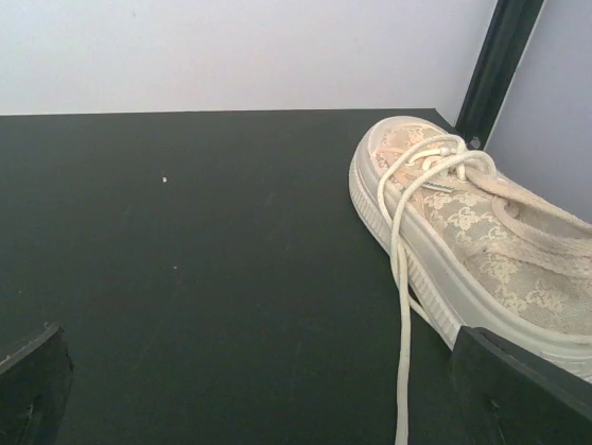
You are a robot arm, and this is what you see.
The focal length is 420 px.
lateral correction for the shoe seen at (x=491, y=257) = Right
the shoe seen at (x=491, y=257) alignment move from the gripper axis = 12.1 centimeters to the right, 4.4 centimeters down
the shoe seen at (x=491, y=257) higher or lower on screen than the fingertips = Higher
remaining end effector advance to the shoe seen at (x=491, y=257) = 11.1 centimeters
